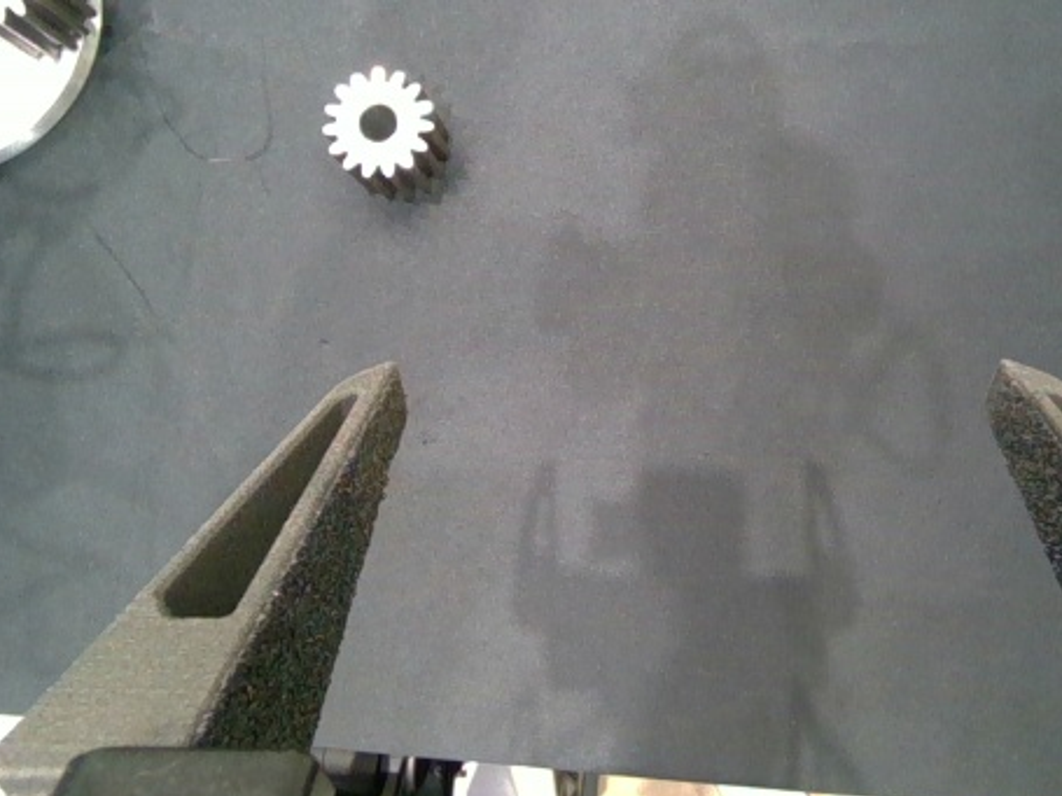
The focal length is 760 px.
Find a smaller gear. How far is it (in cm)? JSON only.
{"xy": [390, 148], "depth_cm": 28.3}
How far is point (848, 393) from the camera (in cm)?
29.8
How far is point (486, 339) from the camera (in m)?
0.30
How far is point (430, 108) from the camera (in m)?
0.28
